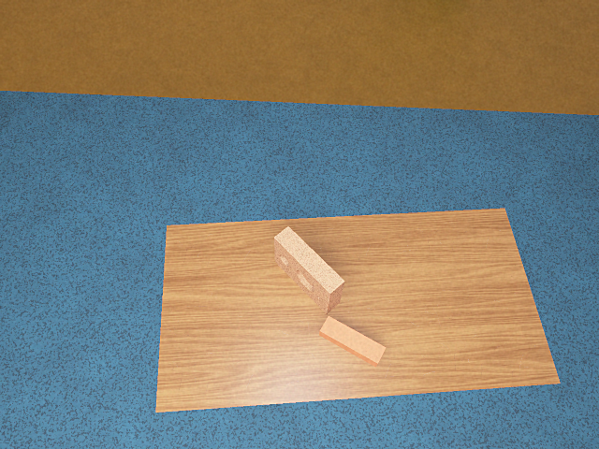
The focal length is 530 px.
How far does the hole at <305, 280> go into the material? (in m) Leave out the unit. 0.008
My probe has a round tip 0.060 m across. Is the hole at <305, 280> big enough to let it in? no
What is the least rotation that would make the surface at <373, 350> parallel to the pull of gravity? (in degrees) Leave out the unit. 90
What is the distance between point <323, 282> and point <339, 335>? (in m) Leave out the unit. 0.082
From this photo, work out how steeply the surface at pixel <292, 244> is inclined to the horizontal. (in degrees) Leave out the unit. 0
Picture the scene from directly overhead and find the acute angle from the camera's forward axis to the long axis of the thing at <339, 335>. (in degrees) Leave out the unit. 62
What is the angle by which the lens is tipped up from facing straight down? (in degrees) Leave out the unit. 30
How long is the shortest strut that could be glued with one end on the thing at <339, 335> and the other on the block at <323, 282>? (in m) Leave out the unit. 0.009
